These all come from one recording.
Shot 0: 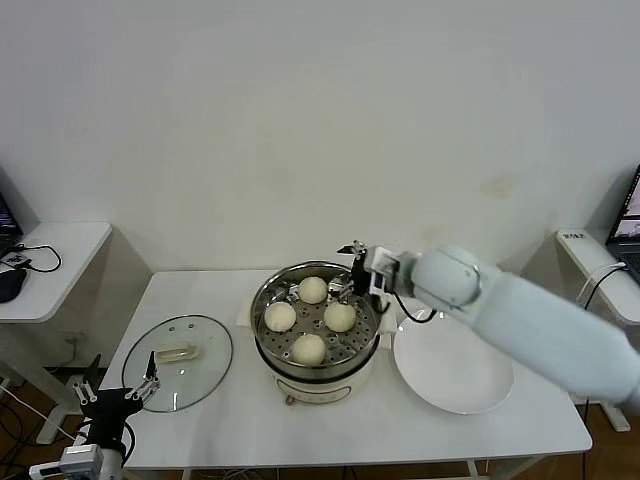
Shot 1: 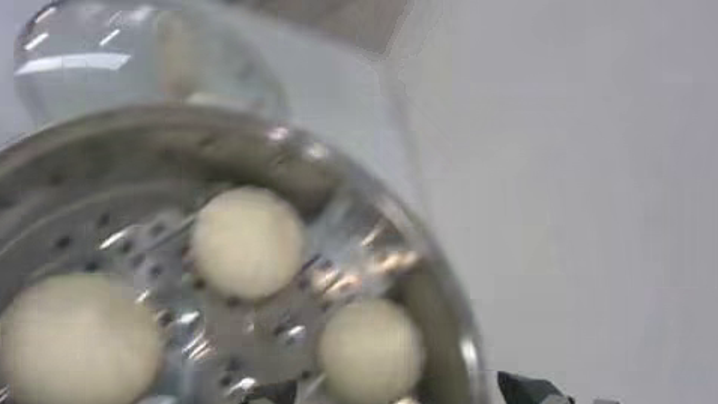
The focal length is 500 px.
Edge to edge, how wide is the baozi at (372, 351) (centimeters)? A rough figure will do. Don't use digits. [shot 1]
seven centimetres
